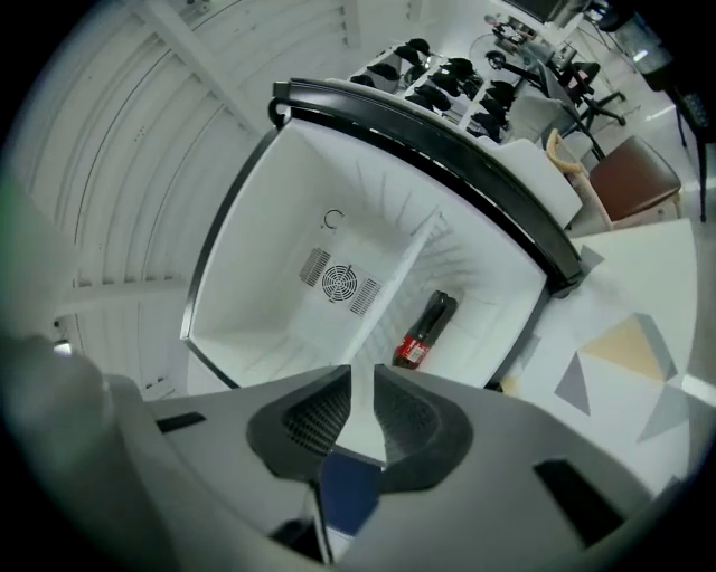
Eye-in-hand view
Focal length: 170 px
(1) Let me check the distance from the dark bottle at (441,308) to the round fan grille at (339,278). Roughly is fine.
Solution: About 0.23 m
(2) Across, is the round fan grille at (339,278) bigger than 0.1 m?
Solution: No
